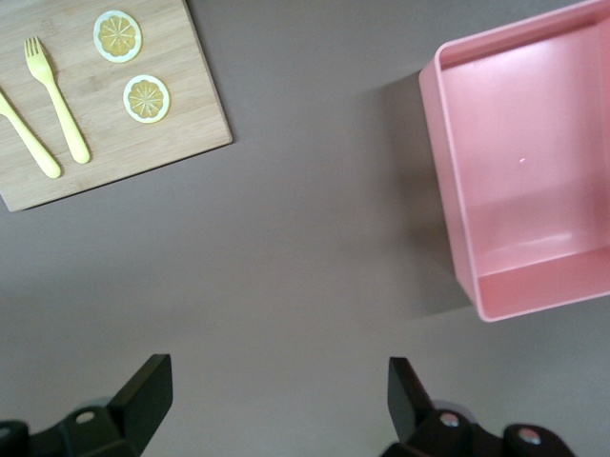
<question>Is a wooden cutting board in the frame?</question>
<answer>yes</answer>
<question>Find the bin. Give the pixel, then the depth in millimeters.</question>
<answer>(524, 171), 494 mm</answer>
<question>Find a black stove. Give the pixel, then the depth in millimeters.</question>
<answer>no black stove visible</answer>
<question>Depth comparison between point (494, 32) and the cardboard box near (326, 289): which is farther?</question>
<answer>not in this picture</answer>
